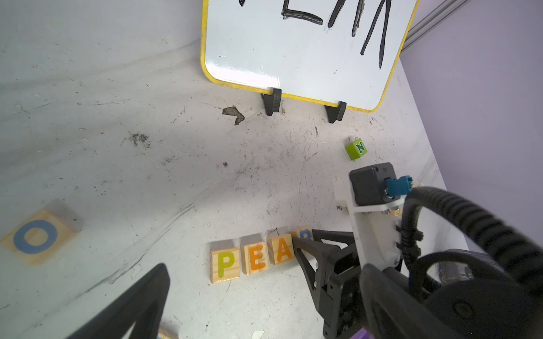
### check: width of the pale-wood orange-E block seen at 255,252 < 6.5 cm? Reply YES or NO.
YES

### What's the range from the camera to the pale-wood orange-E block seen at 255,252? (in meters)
About 0.23 m

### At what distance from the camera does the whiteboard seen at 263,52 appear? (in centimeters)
About 26 cm

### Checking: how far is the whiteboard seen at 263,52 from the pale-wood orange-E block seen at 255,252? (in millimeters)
About 245 mm

